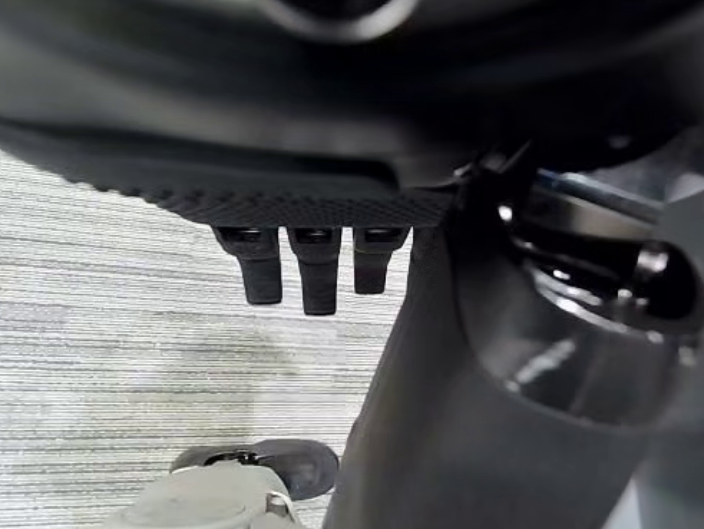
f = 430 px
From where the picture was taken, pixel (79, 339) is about 537 mm away.
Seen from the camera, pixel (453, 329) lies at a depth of 64 mm.
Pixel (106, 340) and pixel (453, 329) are 582 mm apart.
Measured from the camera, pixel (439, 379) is 67 mm away.
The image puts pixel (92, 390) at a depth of 534 mm.
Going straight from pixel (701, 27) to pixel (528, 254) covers 32 mm.
